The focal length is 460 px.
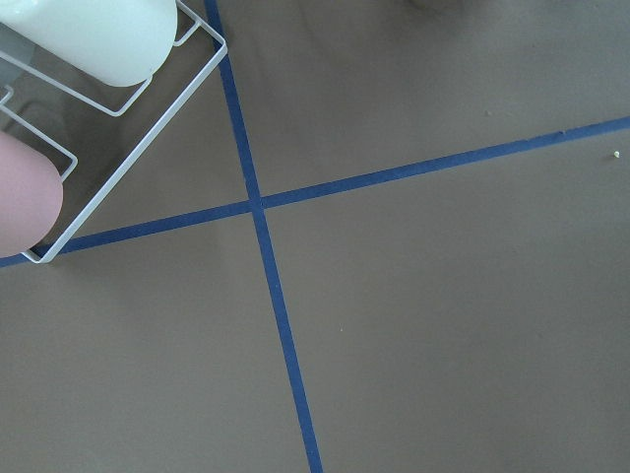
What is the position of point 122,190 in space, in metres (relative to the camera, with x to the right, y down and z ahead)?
(-0.156, -0.039, 0.369)

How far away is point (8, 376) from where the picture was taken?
36.0 cm

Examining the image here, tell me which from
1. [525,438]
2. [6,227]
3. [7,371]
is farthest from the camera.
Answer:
[525,438]

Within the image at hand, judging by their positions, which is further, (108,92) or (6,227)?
(108,92)

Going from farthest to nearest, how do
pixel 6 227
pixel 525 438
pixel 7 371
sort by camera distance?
pixel 525 438
pixel 7 371
pixel 6 227

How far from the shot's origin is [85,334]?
365 mm

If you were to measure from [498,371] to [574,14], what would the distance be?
31.6 cm

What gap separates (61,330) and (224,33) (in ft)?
0.90

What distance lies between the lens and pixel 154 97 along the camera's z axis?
0.37 metres

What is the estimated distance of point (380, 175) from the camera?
38.3 centimetres

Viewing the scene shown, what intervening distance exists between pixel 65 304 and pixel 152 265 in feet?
0.24

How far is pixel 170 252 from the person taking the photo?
37.1cm

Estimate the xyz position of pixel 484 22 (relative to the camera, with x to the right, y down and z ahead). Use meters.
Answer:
(0.145, -0.186, 0.391)

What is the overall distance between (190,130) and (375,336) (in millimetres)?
228

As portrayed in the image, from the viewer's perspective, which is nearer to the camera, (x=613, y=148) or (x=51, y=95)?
(x=51, y=95)

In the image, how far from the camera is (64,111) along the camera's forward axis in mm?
367

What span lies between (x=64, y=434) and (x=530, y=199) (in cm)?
42.8

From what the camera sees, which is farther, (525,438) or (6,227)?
(525,438)

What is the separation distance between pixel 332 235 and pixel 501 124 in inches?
6.81

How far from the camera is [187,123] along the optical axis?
37.4 centimetres

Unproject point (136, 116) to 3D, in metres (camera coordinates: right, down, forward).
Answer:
(-0.145, -0.099, 0.371)

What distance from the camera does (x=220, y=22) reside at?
377 millimetres

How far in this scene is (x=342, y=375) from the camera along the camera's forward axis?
0.38 metres
